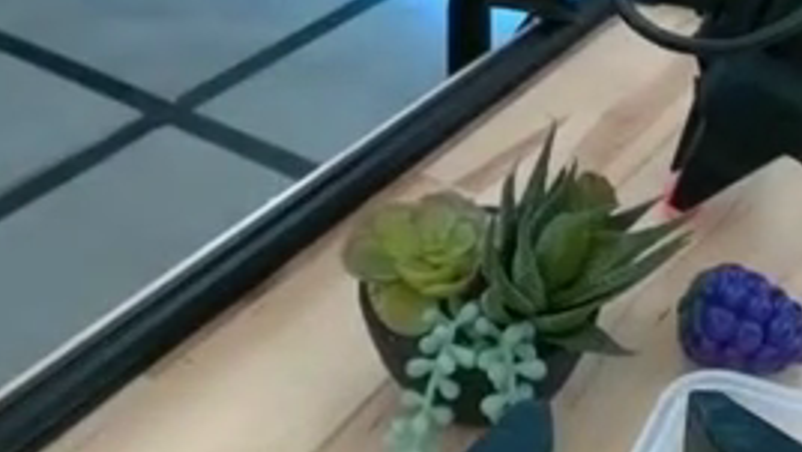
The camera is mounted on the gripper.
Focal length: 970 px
Give me the range from the camera to the succulent at pixel (411, 249). (in inches)
15.4

Could you tell me the width of the succulent at pixel (411, 249)? (in inches)
2.3

